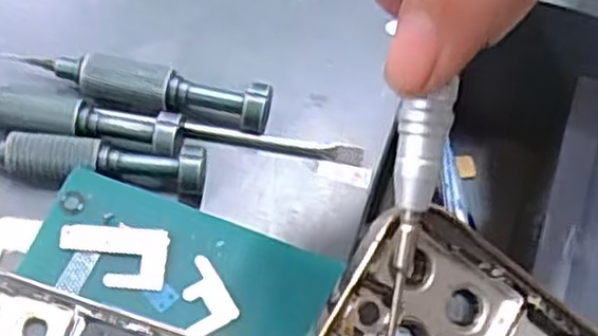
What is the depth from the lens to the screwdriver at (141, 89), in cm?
30.4
